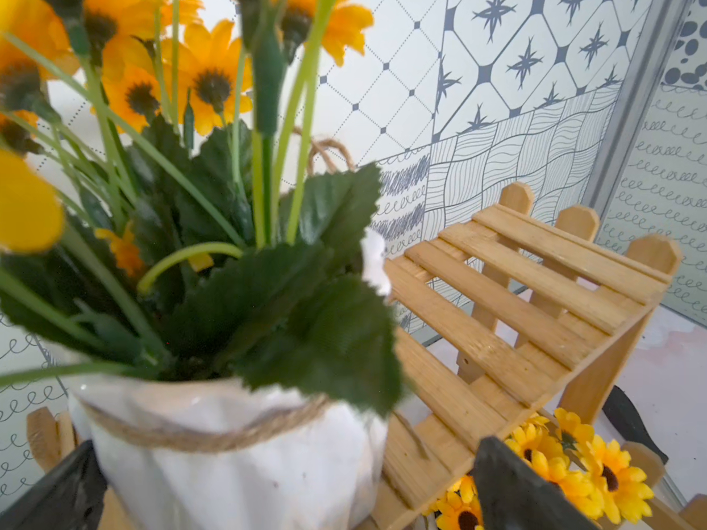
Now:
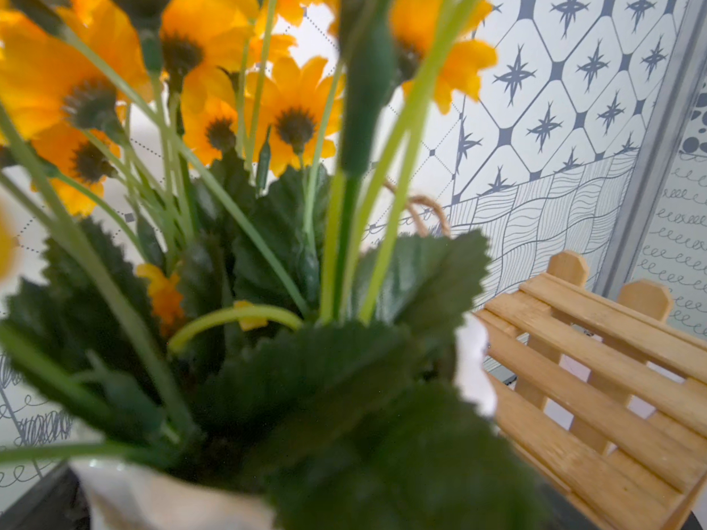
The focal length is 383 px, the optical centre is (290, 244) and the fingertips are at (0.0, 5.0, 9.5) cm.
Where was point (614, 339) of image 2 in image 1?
[548, 259]
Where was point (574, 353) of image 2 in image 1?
[510, 271]
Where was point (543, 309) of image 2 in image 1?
[490, 236]
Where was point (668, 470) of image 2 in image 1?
[562, 354]
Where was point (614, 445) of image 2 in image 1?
[524, 339]
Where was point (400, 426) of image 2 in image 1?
[324, 310]
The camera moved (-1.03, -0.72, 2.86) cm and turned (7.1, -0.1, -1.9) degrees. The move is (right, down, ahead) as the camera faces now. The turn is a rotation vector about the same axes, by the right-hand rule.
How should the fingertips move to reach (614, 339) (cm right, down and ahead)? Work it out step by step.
In image 1: (548, 259)
Lens distortion: small
Without the rotation = (548, 259) rotated by (-7.1, 0.1, 1.9) degrees = (551, 316)
Parallax in x = 551 − 614 = -63 px
Pixels from centre = 551 − 290 = 261 px
Depth = (focal length × move right − pixels from centre × move ahead) / parallax = (383 × (-1.03) − 261 × 2.86) / (-63) = (-394.49 − 746.46) / (-63) = -1140.95 / (-63) = 18.1 cm
Right of the camera ≈ 15.4 cm
Down from the camera ≈ 4.2 cm
Offset = (right, down, depth) − fingertips = (15.4, 4.2, 18.1) − (0.0, 5.0, 9.5) = (15.4, -0.8, 8.6) cm
Between the fingers? no
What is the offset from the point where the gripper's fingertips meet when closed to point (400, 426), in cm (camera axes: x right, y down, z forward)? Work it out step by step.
In image 1: (324, 310)
Lens distortion: small
Without the rotation = (324, 310) rotated by (-7.1, 0.1, 1.9) degrees = (323, 361)
Parallax in x = 323 − 400 = -77 px
Pixels from centre = 323 − 290 = 33 px
Depth = (focal length × move right − pixels from centre × move ahead) / parallax = (383 × (-1.03) − 33 × 2.86) / (-77) = (-394.49 − 94.38) / (-77) = -488.87 / (-77) = 6.3 cm
Right of the camera ≈ 1.8 cm
Down from the camera ≈ 2.8 cm
Offset = (right, down, depth) − fingertips = (1.8, 2.8, 6.3) − (0.0, 5.0, 9.5) = (1.8, -2.2, -3.2) cm
Between the fingers? no
